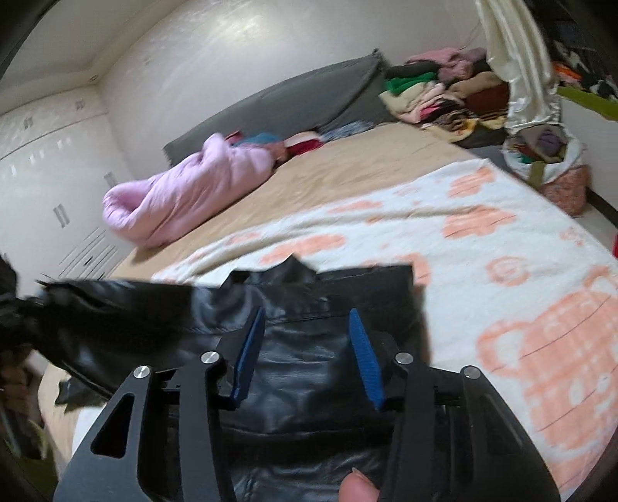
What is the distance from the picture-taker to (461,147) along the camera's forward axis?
108.5 centimetres

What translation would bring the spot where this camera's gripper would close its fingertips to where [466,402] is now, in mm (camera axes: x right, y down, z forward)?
(46, 8, -81)

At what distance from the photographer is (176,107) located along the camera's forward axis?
5.987 ft

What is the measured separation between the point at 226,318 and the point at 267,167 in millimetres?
1108

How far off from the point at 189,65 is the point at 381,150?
2.165 m

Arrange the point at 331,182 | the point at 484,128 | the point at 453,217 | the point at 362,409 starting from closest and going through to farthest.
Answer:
the point at 362,409 < the point at 453,217 < the point at 331,182 < the point at 484,128

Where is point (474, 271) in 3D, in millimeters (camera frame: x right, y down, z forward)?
(223, 25, 259)

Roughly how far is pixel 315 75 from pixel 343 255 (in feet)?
6.047

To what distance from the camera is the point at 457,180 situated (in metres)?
0.464

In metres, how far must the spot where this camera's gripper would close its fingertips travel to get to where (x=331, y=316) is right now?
0.132

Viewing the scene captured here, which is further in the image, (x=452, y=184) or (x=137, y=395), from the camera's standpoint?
(x=452, y=184)

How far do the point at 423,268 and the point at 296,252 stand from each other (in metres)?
0.250

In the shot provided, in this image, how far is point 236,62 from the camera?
157.4 centimetres

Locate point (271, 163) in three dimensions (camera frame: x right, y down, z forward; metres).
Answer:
(-0.210, -0.521, 1.305)

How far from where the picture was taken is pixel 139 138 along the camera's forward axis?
2004 mm

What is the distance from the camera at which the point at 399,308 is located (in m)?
0.237

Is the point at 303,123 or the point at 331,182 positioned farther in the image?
the point at 303,123

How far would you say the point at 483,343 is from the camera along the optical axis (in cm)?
18.3

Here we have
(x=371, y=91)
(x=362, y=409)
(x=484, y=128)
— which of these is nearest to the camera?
(x=362, y=409)

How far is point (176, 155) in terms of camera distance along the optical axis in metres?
1.956

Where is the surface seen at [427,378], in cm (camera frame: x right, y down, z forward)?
(3.8, 4.0, 6.0)

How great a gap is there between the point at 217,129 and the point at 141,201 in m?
1.159

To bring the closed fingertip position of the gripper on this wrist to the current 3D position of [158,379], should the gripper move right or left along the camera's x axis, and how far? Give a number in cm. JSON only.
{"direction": "left", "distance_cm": 5.3}

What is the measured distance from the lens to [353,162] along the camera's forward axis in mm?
887

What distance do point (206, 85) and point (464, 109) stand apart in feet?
7.144

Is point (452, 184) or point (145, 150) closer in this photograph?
point (452, 184)

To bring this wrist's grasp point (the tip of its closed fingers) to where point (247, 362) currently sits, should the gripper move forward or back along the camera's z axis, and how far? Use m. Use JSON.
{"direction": "back", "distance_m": 0.053}
